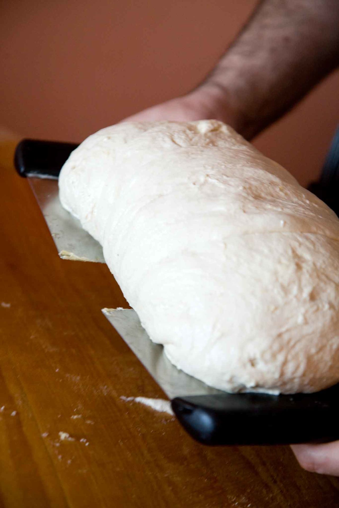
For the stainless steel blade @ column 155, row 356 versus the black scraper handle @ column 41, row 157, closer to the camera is the stainless steel blade.
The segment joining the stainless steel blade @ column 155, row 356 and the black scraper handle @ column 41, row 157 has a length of 0.225 metres.
